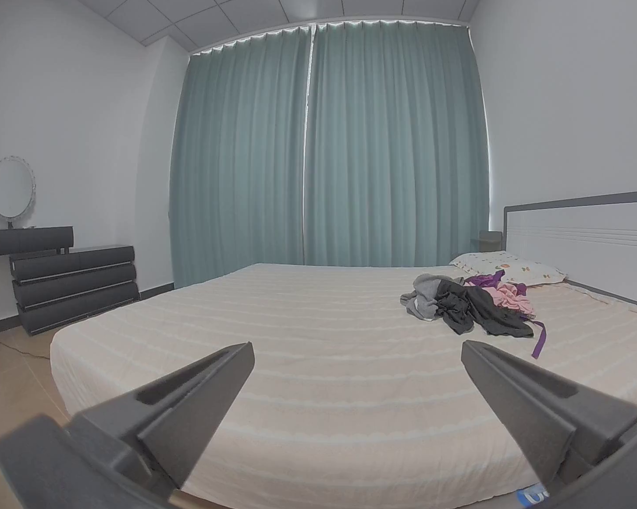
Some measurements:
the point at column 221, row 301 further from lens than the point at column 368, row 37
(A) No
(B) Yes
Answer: A
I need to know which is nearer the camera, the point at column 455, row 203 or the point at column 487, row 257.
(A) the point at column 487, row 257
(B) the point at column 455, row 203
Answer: A
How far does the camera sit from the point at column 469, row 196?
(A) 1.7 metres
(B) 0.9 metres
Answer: A
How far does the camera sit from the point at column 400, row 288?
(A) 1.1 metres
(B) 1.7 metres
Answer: A
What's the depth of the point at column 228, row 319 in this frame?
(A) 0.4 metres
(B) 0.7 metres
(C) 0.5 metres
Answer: B
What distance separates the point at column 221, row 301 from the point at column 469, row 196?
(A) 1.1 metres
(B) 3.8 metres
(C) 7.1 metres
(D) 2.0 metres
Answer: D
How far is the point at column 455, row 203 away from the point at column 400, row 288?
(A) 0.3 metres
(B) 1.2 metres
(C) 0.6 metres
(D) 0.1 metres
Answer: B
